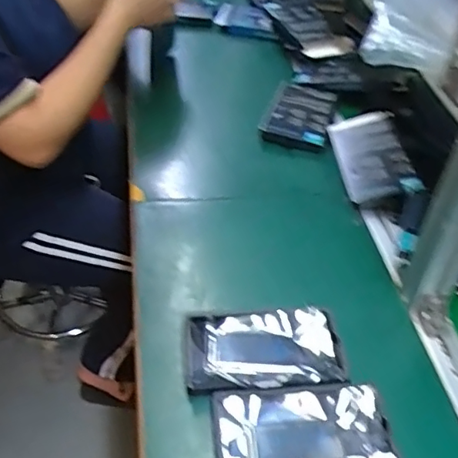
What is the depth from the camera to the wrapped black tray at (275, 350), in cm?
54.5
